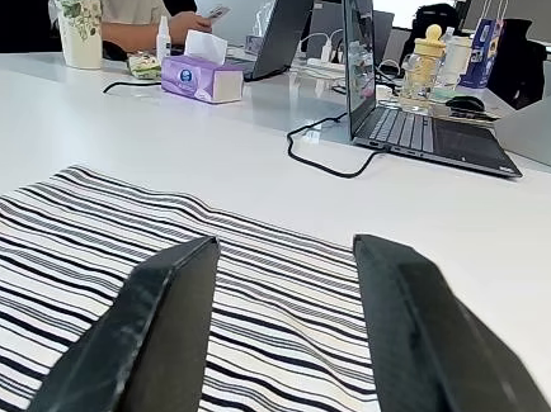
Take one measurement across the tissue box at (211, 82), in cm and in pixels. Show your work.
Actual span ≈ 15.3 cm
Endpoints: (161, 71), (242, 89)
Apparent span = sqrt((242 - 161)^2 + (89 - 71)^2) = 83 px
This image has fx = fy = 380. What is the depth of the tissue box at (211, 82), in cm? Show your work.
Depth = focal length * actual span / apparent span = 380 * 15.3 / 83 = 70.0 cm
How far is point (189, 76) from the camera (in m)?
0.712
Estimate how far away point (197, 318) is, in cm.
8.2
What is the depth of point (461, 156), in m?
0.617
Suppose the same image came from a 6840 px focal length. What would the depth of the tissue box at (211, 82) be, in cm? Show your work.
Depth = focal length * actual span / apparent span = 6840 * 15.3 / 83 = 1260.9 cm
